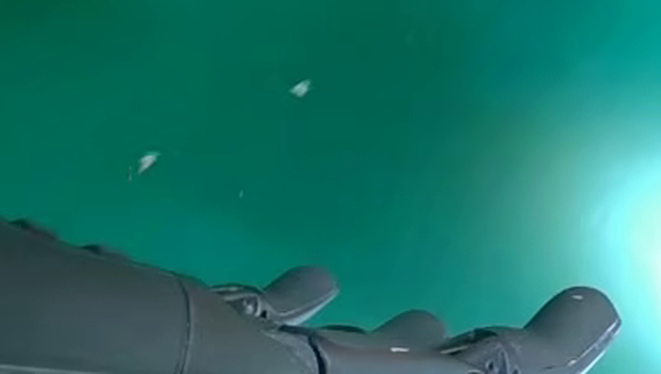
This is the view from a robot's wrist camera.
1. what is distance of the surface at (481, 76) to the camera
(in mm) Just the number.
280
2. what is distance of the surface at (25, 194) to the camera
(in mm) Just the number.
222
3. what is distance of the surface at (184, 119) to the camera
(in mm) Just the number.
234
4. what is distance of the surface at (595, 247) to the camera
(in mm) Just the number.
363
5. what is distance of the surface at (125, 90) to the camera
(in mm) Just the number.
221
